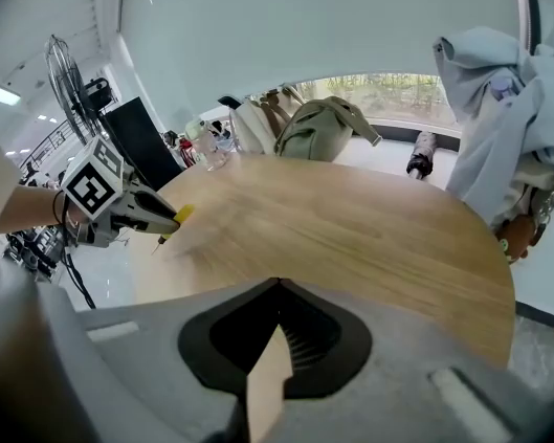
(1) Quick one: depth of the point at (x=338, y=242)?
Options: 219 mm | 316 mm
Solution: 219 mm
(2) Depth to the point at (x=375, y=206), please.
Options: 140 mm | 235 mm
Solution: 235 mm
(3) Work out how far the point at (x=235, y=119) is from the camera's viewpoint.
Options: 247 mm | 132 mm | 465 mm
Solution: 465 mm
(4) Camera-to-point at (x=147, y=260) range?
Options: 169 mm | 603 mm | 319 mm
Solution: 319 mm
(5) Is the point at (x=347, y=140) set back farther from the camera than the point at (x=418, y=156)?
Options: No | Yes
Solution: Yes
(6) Straight-line distance, the point at (x=375, y=206) to the point at (x=147, y=260)?
Options: 494 mm | 231 mm
Solution: 494 mm
(7) Find the depth of the point at (x=216, y=275).
Options: 517 mm | 115 mm | 244 mm
Solution: 244 mm
